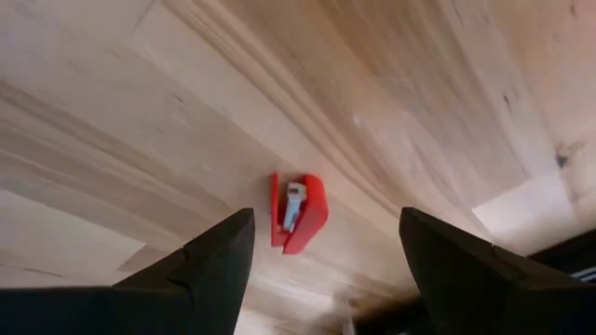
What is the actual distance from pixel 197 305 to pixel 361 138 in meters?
0.09

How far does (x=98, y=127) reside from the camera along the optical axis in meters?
0.11

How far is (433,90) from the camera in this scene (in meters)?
0.12

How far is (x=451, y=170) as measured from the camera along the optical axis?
14.9 cm

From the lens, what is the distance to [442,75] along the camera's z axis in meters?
0.11

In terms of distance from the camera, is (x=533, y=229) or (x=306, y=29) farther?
(x=533, y=229)

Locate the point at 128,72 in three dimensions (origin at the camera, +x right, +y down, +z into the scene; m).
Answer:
(-0.057, -0.031, 0.097)

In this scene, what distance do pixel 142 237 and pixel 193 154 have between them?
0.07 metres

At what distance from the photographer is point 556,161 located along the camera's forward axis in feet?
0.51

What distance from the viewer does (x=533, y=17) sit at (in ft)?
0.33

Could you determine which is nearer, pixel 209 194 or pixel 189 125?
pixel 189 125

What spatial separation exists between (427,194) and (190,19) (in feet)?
0.44

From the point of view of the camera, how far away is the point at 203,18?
0.09 meters

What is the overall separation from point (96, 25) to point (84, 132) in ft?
0.14

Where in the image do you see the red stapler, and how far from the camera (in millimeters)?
(298, 212), 131 millimeters

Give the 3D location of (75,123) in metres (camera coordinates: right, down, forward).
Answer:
(-0.082, -0.016, 0.107)

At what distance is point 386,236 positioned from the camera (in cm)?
18.5

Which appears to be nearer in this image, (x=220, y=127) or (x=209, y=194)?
(x=220, y=127)
